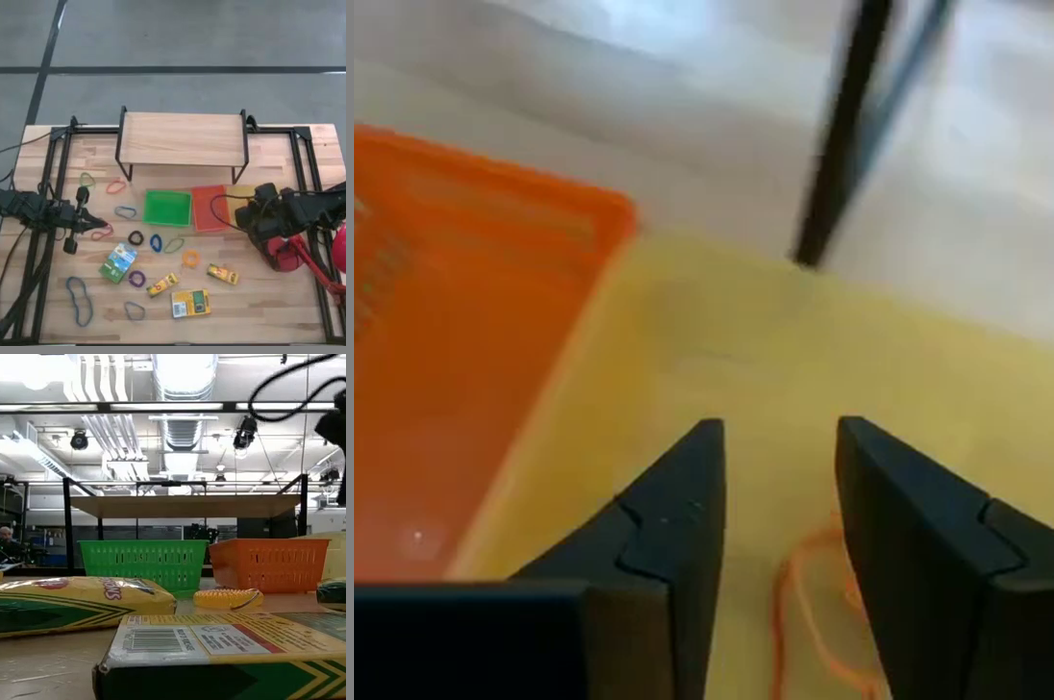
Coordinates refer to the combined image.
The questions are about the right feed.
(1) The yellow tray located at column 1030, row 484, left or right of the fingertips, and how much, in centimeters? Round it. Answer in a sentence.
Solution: Measured left/right from the fingertips, the yellow tray located at column 1030, row 484 sits 9cm right.
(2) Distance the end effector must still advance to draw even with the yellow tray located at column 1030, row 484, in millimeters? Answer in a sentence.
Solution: To be level with the yellow tray located at column 1030, row 484, the gripper must still advance 89mm.
